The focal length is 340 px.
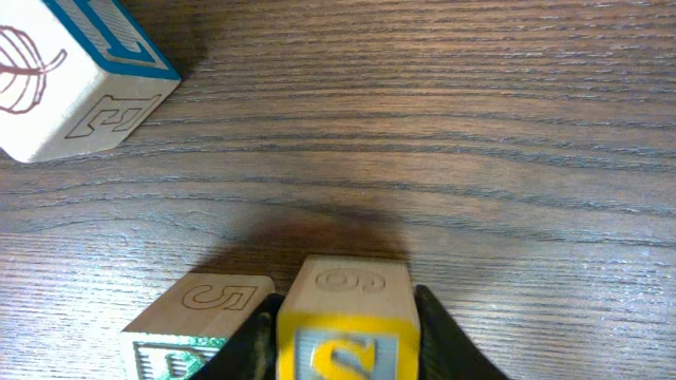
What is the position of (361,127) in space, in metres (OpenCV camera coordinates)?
(0.006, -0.017, 0.094)

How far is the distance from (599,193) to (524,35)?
47mm

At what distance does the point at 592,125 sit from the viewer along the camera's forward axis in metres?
0.09

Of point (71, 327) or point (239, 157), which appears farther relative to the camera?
point (71, 327)

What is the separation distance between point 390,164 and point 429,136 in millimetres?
13

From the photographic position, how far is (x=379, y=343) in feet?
0.24

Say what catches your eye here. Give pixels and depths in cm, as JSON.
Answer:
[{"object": "blue-framed cube", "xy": [73, 86], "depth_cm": 6.9}, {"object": "green letter", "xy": [201, 309], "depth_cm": 9.0}]

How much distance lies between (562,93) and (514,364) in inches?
3.21

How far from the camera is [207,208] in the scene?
105 millimetres

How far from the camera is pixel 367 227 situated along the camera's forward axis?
10.1cm

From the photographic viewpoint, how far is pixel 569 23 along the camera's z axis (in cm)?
8.3

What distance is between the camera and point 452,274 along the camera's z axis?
0.332 ft

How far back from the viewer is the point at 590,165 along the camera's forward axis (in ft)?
0.29

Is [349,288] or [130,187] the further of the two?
[130,187]

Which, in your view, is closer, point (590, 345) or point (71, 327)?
point (590, 345)

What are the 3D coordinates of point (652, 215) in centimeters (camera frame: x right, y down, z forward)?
(8.4, 0.7, 9.1)

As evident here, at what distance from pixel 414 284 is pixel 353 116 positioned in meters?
0.05

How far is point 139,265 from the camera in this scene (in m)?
0.11
